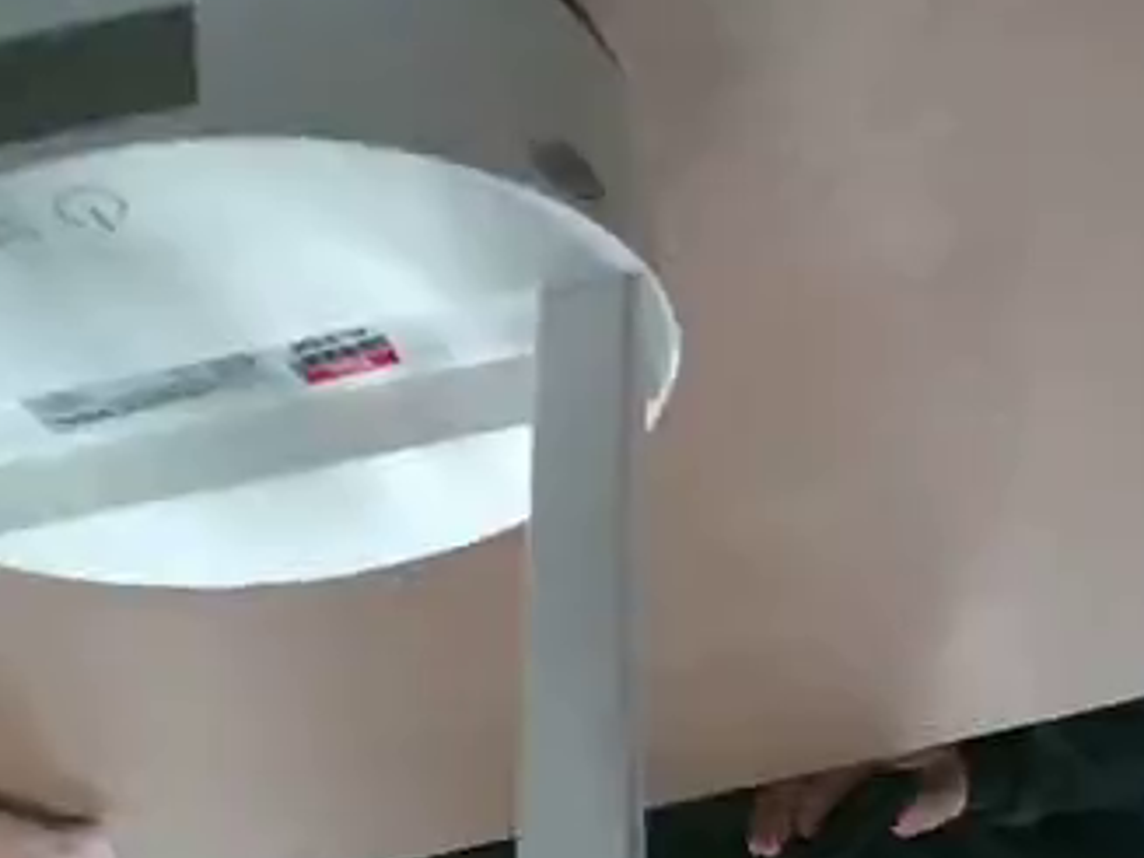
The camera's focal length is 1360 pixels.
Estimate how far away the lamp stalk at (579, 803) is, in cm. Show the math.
Physical span ≈ 1.3 cm
Endpoints: (517, 805), (643, 801)
Span in pixels = √((643 − 517)² + (805 − 801)²) = 126 px
Distance from the camera = focal length × physical span / span in pixels = 1360 × 1.3 / 126 = 14.0 cm
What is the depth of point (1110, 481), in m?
0.373
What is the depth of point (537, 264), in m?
0.165
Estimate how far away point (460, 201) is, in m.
0.151
